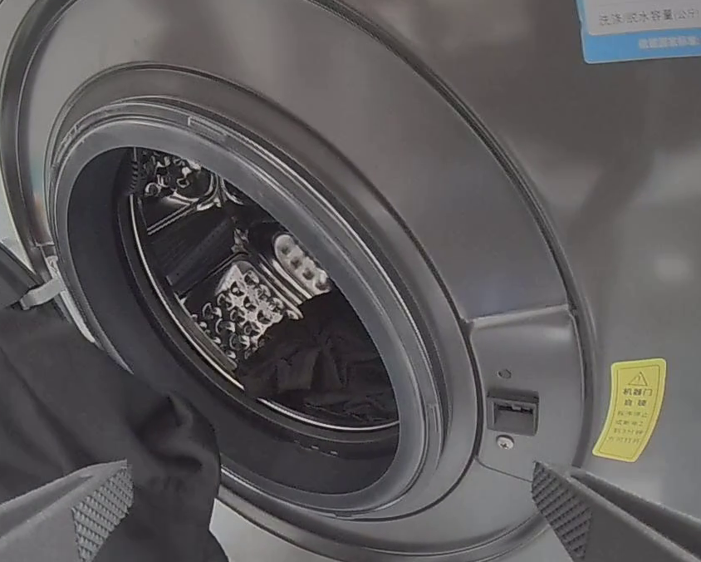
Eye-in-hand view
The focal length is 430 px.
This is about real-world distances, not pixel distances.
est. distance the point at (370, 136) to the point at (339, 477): 11.0 in
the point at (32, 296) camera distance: 13.0 in
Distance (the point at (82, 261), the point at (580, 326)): 13.6 in
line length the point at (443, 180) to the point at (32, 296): 14.7 in
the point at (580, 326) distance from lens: 5.4 in
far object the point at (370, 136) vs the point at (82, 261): The point at (82, 261)
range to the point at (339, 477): 13.0 in
